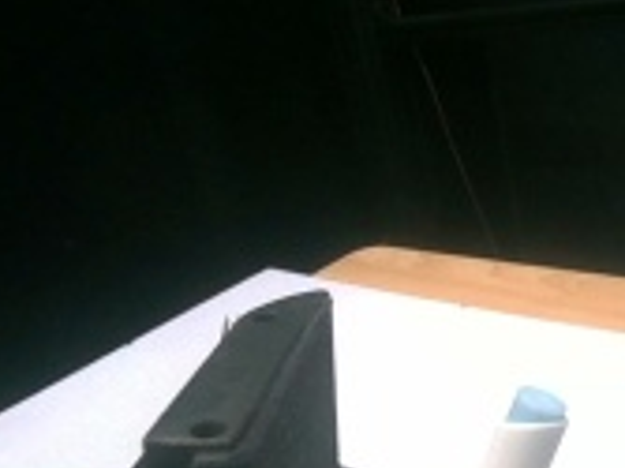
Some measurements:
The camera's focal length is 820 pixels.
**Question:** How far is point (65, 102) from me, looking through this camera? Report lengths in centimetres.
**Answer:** 114.8 centimetres

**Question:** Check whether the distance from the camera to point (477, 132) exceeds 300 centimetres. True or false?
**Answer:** False

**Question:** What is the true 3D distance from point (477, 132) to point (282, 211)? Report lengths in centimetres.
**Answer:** 39.4 centimetres

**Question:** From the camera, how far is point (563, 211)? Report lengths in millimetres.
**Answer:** 1528 millimetres

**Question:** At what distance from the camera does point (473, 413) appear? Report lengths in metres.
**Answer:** 0.385 metres

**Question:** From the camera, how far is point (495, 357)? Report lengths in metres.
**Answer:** 0.430 metres

